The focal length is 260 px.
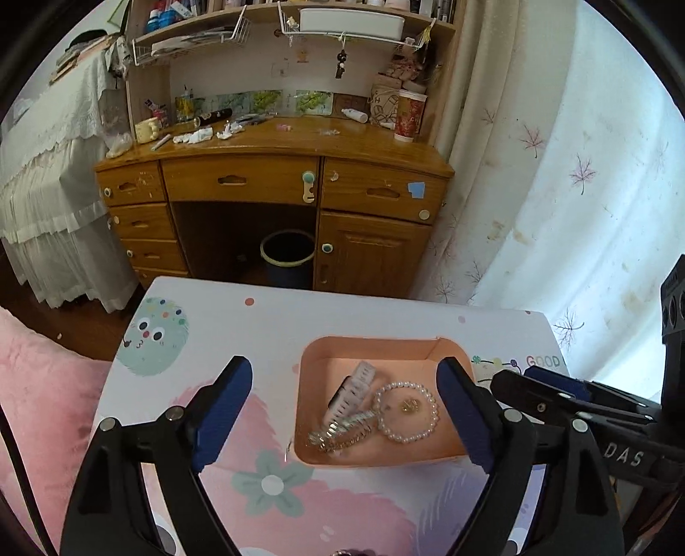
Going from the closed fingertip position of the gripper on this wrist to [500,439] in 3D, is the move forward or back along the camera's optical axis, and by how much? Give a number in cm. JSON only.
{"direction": "back", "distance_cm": 7.0}

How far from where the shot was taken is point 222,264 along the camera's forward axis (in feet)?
3.889

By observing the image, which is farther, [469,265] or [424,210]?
[424,210]

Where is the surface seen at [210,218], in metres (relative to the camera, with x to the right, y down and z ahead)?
(-0.543, -0.298, 0.974)

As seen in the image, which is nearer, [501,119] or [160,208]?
[501,119]

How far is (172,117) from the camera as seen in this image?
0.814m

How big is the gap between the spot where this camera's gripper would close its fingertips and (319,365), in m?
0.151

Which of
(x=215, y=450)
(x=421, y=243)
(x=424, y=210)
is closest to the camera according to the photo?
(x=215, y=450)

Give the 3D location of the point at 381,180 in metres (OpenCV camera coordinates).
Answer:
(0.105, -0.284, 0.635)

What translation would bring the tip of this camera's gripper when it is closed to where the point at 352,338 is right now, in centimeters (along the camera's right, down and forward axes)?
(1.1, 1.4, 13.0)

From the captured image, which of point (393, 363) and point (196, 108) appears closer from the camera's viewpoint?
point (393, 363)

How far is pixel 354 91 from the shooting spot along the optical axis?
2.813ft

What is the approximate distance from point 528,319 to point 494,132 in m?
0.390

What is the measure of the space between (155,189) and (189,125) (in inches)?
14.00

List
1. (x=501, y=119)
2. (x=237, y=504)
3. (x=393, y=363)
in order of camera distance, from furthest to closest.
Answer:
(x=501, y=119) > (x=393, y=363) > (x=237, y=504)

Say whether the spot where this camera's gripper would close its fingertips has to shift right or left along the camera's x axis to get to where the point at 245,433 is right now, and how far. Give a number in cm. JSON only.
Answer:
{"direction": "left", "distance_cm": 9.4}

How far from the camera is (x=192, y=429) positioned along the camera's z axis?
2.53 inches

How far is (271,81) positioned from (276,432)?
1.205 m

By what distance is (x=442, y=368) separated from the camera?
109 mm

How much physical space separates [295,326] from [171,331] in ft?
0.544

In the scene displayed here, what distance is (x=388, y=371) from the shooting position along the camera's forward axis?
287 millimetres

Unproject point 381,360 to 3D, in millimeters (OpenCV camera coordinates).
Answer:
(46, 81, 294)

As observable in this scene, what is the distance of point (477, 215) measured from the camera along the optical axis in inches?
20.65

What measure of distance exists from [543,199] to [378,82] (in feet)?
2.718

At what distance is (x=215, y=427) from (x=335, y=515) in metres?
0.192

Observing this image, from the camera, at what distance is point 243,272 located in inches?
50.45

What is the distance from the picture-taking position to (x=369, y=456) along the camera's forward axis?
21.8 centimetres
